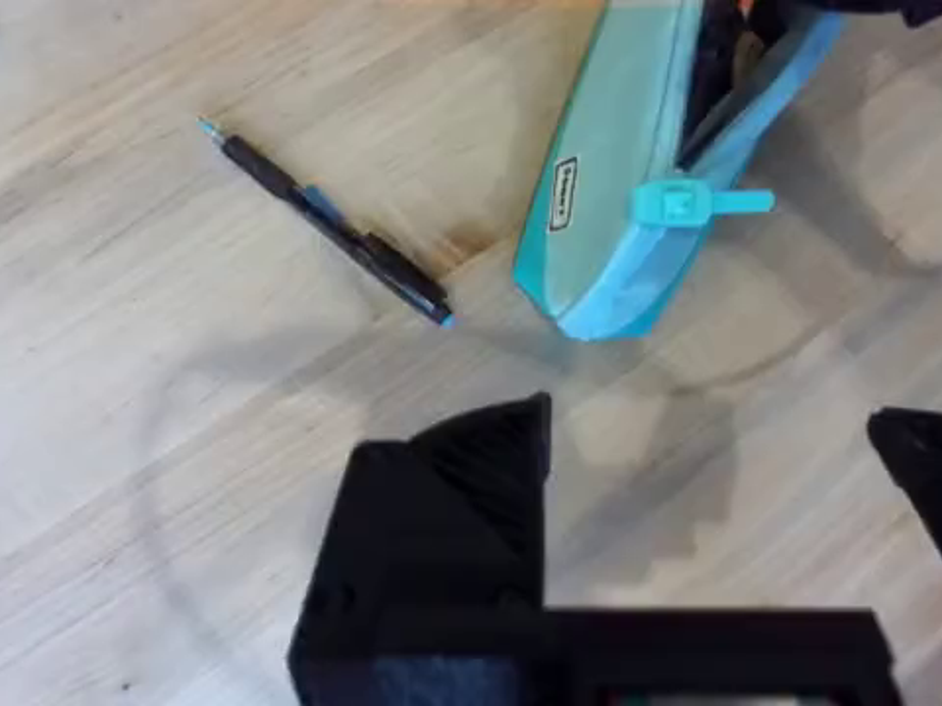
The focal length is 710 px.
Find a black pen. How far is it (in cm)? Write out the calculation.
Position in the image: (364, 246)
Opposite edges: (203, 118), (455, 318)
Span in pixels = sqrt((455 - 203)^2 + (318 - 118)^2) = 322 px
True span ≈ 14.9 cm
Distance from the camera = focal length * true span / span in pixels = 710 * 14.9 / 322 = 32.9 cm
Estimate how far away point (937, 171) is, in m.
0.418
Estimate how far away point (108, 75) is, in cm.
32.5
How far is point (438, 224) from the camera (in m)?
0.354
